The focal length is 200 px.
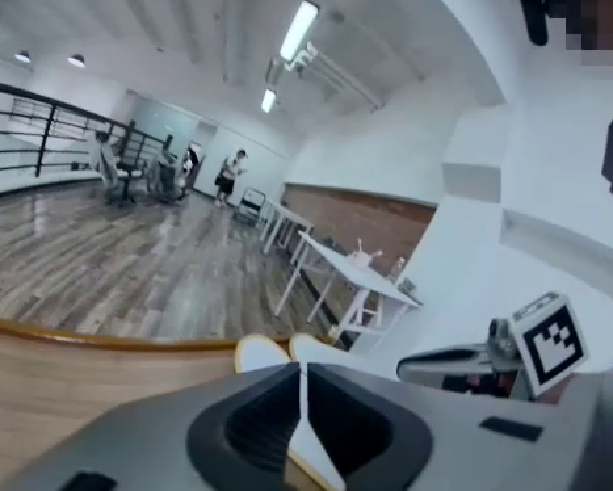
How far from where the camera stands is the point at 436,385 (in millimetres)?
143

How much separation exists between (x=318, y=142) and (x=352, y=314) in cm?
446.1

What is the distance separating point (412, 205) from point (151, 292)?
215.7 centimetres

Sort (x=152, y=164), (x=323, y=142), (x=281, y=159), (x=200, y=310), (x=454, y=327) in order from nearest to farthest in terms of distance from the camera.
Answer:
(x=454, y=327)
(x=200, y=310)
(x=152, y=164)
(x=323, y=142)
(x=281, y=159)

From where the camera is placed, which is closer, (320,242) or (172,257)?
(320,242)

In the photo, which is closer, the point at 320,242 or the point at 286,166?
the point at 320,242

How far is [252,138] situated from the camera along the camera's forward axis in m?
4.852

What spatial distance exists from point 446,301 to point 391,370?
1.763 feet

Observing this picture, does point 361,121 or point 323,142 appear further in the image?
point 323,142

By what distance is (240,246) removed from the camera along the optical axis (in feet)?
9.559

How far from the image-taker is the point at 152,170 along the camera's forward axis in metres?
2.645

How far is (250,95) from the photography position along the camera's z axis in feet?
14.324

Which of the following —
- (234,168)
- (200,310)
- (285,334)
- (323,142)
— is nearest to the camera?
(200,310)

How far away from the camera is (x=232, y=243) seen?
2871mm

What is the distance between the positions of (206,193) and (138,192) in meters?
3.175

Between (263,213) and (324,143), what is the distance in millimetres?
2188

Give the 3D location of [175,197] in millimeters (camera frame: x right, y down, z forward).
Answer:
(-2239, -866, 3011)

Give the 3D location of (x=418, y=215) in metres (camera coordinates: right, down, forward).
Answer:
(0.933, -0.262, 1.539)

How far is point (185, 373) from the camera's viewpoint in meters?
0.192

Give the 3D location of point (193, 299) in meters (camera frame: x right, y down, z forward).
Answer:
(-0.820, 0.383, 1.276)

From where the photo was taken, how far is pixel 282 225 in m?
4.446

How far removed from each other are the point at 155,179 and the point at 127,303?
2695mm

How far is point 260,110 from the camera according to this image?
4609 mm
